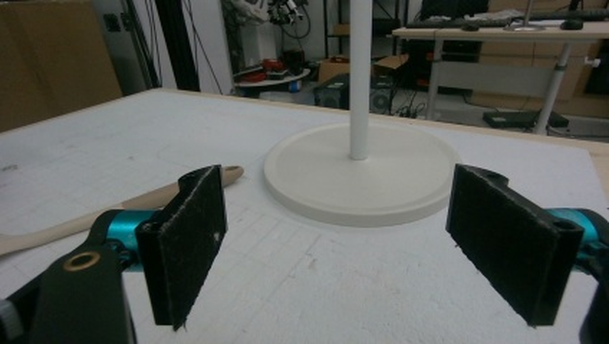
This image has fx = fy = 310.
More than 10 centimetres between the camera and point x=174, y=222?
no

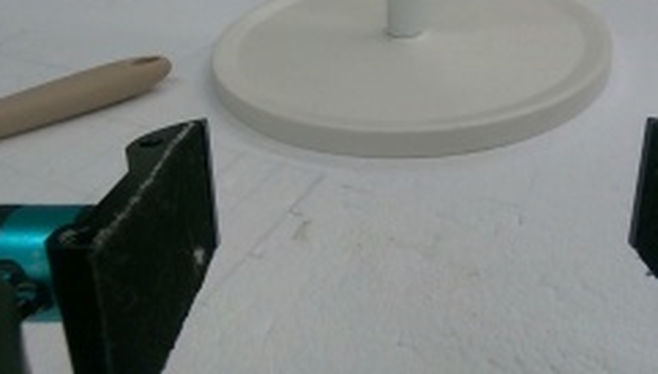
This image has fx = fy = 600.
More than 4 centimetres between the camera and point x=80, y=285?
yes

